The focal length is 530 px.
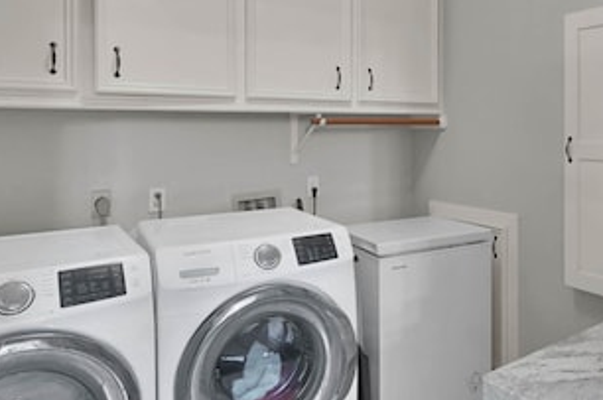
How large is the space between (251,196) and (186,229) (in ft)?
1.95

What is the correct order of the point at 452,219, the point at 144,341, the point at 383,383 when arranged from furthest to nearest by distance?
the point at 452,219 > the point at 383,383 > the point at 144,341

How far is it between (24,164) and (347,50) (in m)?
1.40

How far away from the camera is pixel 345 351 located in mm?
2077

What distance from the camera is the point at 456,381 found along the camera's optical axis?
2.53m

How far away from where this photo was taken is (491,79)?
8.22 ft

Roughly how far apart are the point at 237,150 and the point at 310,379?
115cm

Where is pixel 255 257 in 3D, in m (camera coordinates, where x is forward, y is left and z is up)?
(1.94, 0.13, -0.18)

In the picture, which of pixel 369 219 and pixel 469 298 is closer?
pixel 469 298

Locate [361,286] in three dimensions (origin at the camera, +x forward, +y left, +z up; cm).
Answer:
(245, -29, -38)

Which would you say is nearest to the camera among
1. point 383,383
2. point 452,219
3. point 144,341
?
point 144,341

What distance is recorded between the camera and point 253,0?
7.68 ft

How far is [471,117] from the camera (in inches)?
105

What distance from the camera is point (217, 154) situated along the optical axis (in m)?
2.69

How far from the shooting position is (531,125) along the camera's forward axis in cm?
229

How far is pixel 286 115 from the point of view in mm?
2783

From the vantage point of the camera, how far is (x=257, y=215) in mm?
2445

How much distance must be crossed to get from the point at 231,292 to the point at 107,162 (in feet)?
3.14

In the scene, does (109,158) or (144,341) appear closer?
(144,341)

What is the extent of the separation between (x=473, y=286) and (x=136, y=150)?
165cm

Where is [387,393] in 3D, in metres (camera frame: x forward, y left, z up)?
(2.40, -0.39, -0.82)

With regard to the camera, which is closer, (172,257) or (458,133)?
(172,257)

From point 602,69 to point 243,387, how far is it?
5.84ft
